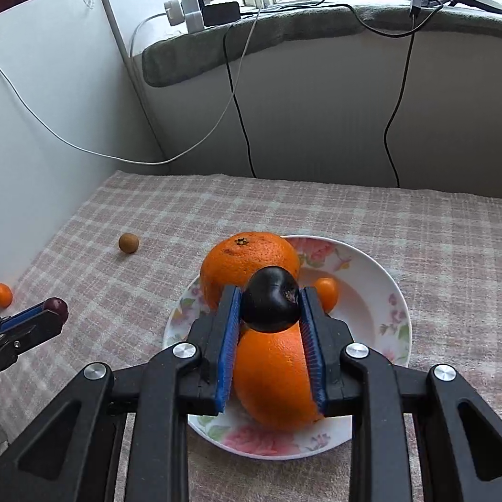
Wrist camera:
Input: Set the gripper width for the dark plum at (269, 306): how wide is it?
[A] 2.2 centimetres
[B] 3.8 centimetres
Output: [A]
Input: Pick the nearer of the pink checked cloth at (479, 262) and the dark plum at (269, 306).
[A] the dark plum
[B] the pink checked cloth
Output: [A]
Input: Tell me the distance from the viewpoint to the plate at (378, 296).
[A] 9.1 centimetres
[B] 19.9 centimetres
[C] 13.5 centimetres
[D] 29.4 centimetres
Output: [B]
